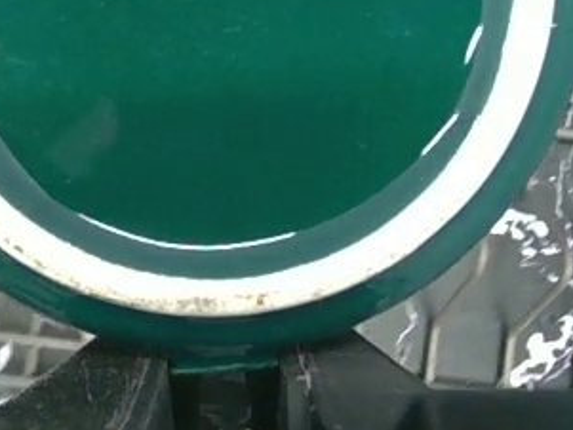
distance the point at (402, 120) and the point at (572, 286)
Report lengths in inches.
roughly 9.5 in
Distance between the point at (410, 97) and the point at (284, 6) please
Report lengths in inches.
About 0.8 in apart.
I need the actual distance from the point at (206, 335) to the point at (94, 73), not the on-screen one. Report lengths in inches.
Straight line: 1.4 in.
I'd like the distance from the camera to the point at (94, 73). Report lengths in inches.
3.9 in, roughly.
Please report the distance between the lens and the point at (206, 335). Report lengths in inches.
I'd estimate 4.0 in.
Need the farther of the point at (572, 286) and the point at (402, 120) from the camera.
The farther one is the point at (572, 286).
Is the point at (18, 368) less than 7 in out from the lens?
no
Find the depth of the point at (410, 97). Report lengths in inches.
Roughly 4.0 in from the viewpoint.
